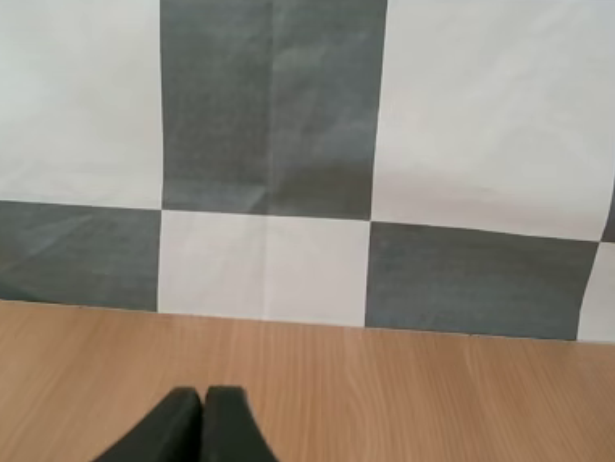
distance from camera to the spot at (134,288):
0.483 m.
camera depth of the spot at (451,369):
0.437 m.
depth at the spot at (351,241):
0.470 m.
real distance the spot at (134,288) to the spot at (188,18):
0.206 m.
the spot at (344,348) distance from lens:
0.453 m.
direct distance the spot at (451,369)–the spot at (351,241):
0.115 m.
